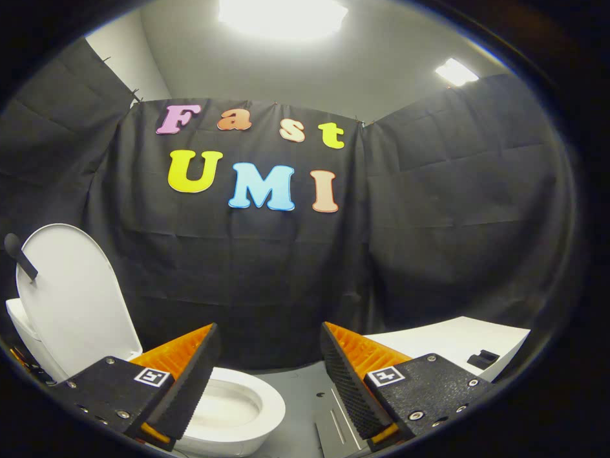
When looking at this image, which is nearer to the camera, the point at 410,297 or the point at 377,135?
the point at 410,297

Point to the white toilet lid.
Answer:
[73, 300]

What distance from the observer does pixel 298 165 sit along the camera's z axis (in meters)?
1.188

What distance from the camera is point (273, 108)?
1234 mm

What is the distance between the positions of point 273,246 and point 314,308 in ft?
1.456

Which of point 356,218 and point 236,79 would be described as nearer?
point 356,218

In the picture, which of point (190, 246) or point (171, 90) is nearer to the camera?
point (190, 246)

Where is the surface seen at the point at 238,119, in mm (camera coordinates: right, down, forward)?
(-401, -827, 1159)

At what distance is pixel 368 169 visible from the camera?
1298 millimetres

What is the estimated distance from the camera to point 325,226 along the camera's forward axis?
1156 millimetres

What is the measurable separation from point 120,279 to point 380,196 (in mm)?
1515

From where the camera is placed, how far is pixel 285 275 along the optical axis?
102.9cm

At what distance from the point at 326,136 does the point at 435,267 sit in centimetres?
111.8

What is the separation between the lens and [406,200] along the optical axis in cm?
105.1

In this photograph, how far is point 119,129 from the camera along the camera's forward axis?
31.97 inches

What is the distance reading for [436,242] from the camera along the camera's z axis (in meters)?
0.873

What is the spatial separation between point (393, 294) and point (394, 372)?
104.4cm

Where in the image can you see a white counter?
[457, 342]

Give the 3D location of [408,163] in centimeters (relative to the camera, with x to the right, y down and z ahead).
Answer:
(61.4, -43.2, 108.0)
